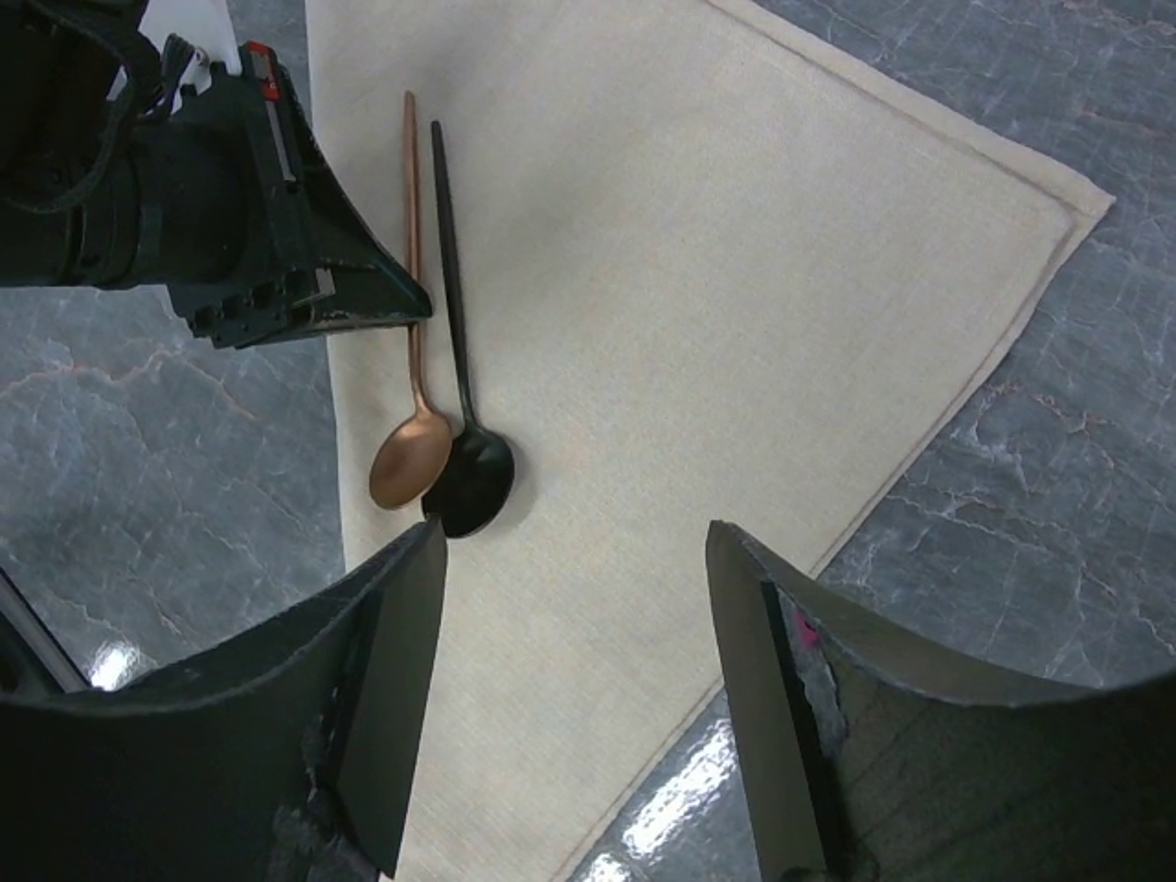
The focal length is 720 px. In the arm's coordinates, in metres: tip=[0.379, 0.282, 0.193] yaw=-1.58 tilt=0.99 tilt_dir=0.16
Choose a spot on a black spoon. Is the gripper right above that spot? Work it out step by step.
Black spoon: at (471, 491)
Spot straight below the gripper: (680, 529)
Offset right in the image ≈ -0.091 m
Offset up in the image ≈ 0.017 m
Image right, in the arm's axes = (cos(yaw), sin(yaw)) = (cos(-1.58), sin(-1.58)) = (-0.009, -1.000)
Image up, in the arm's axes = (-sin(yaw), cos(yaw)) = (1.000, -0.009)
Move = offset right × image right + offset up × image up = -0.091 × (-0.009, -1.000) + 0.017 × (1.000, -0.009) = (0.018, 0.091) m
New position = tip + move = (0.379, 0.282) + (0.018, 0.091) = (0.397, 0.373) m
Distance to move = √(0.018² + 0.091²) = 0.093 m
Lined up (within 0.02 m)? 0.093 ≥ 0.02, so no
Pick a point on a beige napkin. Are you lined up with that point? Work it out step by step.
Beige napkin: at (748, 261)
Spot straight below the gripper: (680, 529)
Offset right in the image ≈ 0.033 m
Offset up in the image ≈ 0.116 m
Image right, in the arm's axes = (cos(yaw), sin(yaw)) = (cos(-1.58), sin(-1.58)) = (-0.009, -1.000)
Image up, in the arm's axes = (-sin(yaw), cos(yaw)) = (1.000, -0.009)
Move = offset right × image right + offset up × image up = 0.033 × (-0.009, -1.000) + 0.116 × (1.000, -0.009) = (0.116, -0.034) m
New position = tip + move = (0.379, 0.282) + (0.116, -0.034) = (0.495, 0.248) m
Distance to move = √(0.116² + (-0.034)²) = 0.121 m
Lined up (within 0.02 m)? 0.121 ≥ 0.02, so no
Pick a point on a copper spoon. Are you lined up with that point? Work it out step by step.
Copper spoon: at (414, 454)
Spot straight below the gripper: (680, 529)
Offset right in the image ≈ -0.120 m
Offset up in the image ≈ 0.035 m
Image right, in the arm's axes = (cos(yaw), sin(yaw)) = (cos(-1.58), sin(-1.58)) = (-0.009, -1.000)
Image up, in the arm's axes = (-sin(yaw), cos(yaw)) = (1.000, -0.009)
Move = offset right × image right + offset up × image up = -0.120 × (-0.009, -1.000) + 0.035 × (1.000, -0.009) = (0.036, 0.120) m
New position = tip + move = (0.379, 0.282) + (0.036, 0.120) = (0.415, 0.402) m
Distance to move = √(0.036² + 0.120²) = 0.125 m
Lined up (within 0.02 m)? 0.125 ≥ 0.02, so no
